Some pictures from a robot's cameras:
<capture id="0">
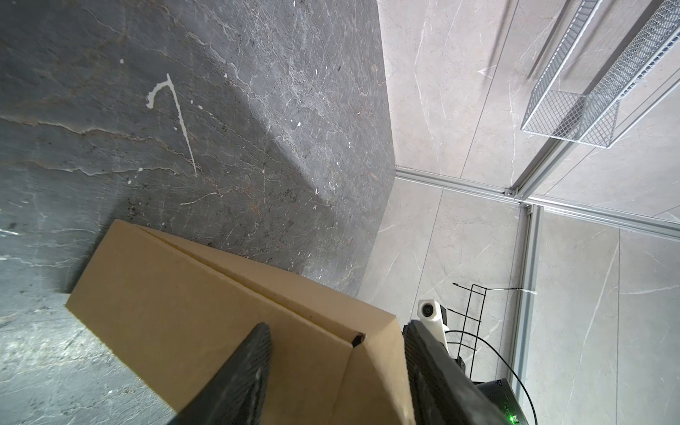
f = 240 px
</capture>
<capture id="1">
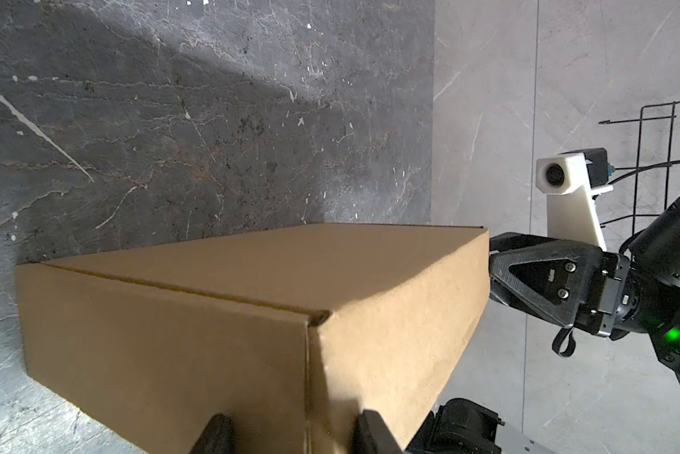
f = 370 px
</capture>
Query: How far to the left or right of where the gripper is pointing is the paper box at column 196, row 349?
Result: 1.0 inches to the left
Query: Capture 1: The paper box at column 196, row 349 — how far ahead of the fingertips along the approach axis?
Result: 0.6 inches
